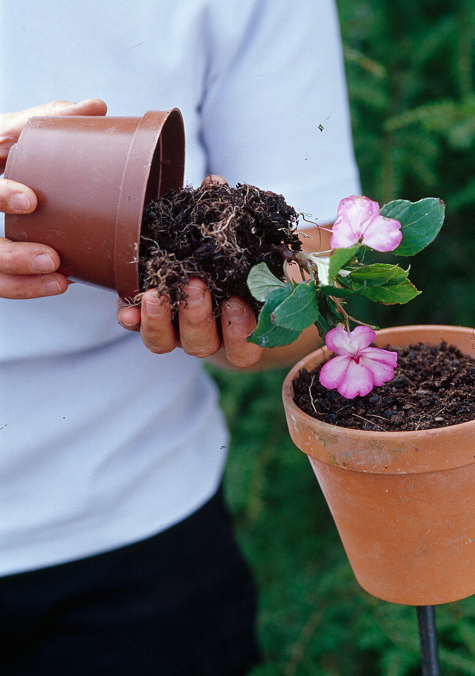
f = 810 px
1. Before I do anything, I need to know how wide the green leaf at pixel 415,222 is. Measure in centimetres. Leave out the unit.
3.5
2. What's the actual width across the pink flower at pixel 356,362 (centimetres)? Leave out the unit.
3.9
3. Along the viewing direction, how far away is the pink flower at pixel 356,362 (centimetres)? Leave out the unit.
43.4
4. Quick one: depth of the green leaf at pixel 415,222 (centimetres)? Leave out the unit.
42.5
